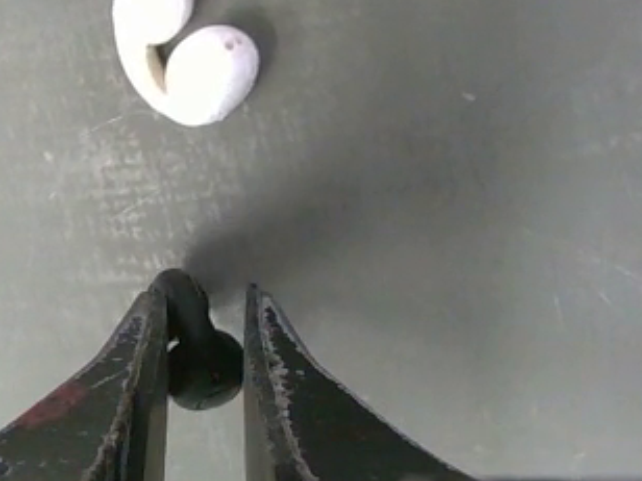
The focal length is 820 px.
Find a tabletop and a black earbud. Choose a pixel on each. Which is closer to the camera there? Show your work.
Tabletop: at (607, 109), depth ≈ 12.4 cm
Black earbud: at (203, 367), depth ≈ 14.8 cm
Depths: 12.4 < 14.8
Closer: tabletop
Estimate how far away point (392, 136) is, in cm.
13.8
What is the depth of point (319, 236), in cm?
14.9
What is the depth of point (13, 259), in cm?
18.0
